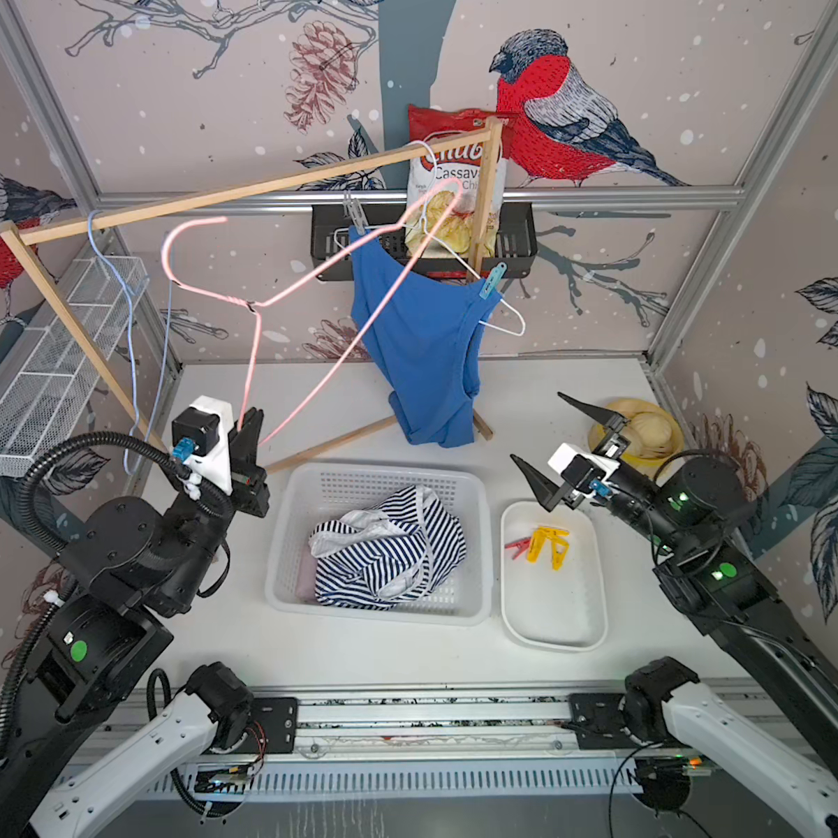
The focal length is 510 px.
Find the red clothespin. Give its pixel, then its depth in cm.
(520, 546), 92.2 cm
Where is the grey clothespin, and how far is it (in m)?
(361, 223), 0.817 m
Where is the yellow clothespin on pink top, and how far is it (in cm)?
(559, 545), 93.4 cm
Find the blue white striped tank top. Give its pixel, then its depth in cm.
(398, 552), 77.7 cm
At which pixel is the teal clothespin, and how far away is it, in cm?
(493, 278), 70.9 cm
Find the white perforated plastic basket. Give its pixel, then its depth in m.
(309, 494), 0.921 m
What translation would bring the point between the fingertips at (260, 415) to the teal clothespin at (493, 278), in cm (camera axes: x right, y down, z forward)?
28.7, -18.8, 15.1
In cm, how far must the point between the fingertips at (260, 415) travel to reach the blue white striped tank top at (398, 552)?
34.5
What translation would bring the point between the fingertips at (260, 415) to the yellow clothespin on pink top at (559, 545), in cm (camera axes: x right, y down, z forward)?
45.6, 24.9, 37.7
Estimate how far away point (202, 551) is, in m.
0.46
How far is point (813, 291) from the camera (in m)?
0.81
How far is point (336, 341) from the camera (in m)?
1.25
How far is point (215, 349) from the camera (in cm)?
125.3
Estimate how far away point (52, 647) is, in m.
0.41
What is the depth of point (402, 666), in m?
0.80
